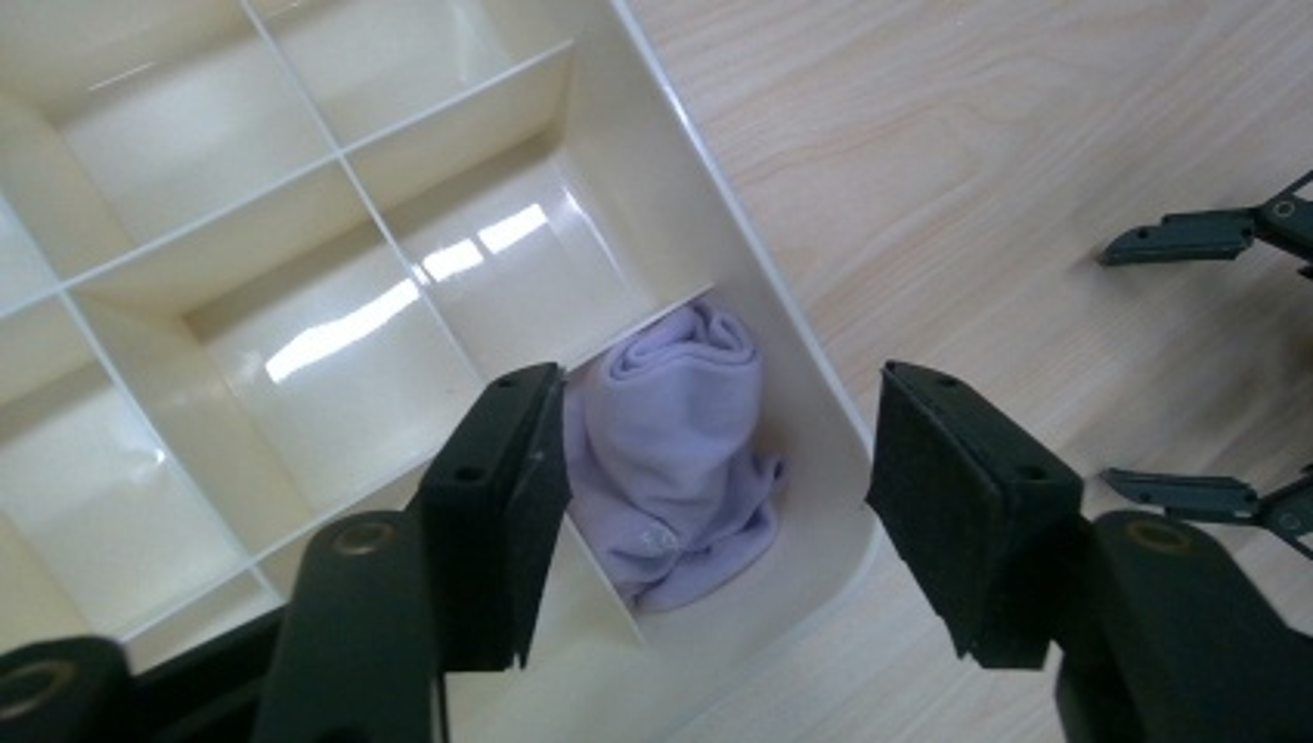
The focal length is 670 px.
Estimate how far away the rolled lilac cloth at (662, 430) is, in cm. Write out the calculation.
Physical span ≈ 6.3 cm
Opposite edges: (614, 349), (743, 567)
Span in pixels = sqrt((743 - 614)^2 + (567 - 349)^2) = 253 px
Depth = focal length * physical span / span in pixels = 670 * 6.3 / 253 = 16.7 cm
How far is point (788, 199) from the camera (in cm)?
21.7
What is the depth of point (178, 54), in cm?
17.5
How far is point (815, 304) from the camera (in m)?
0.218
